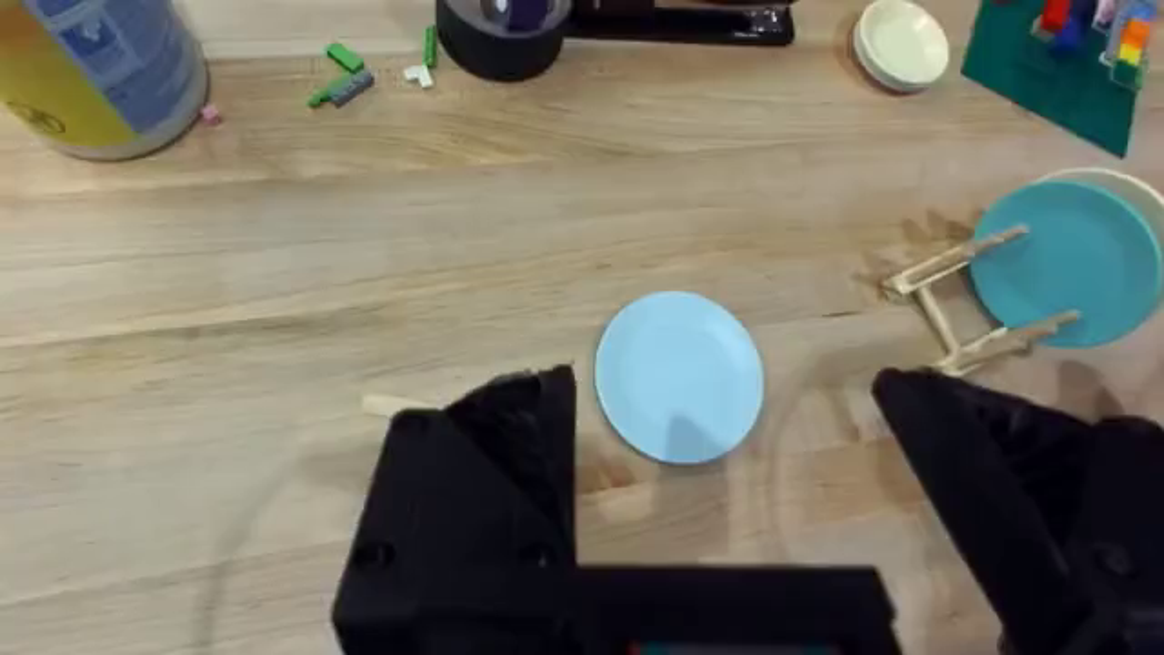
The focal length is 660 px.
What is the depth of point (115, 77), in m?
0.352
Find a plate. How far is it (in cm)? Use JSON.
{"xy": [677, 362], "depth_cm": 44.2}
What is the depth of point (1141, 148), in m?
0.576
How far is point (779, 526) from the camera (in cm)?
43.0
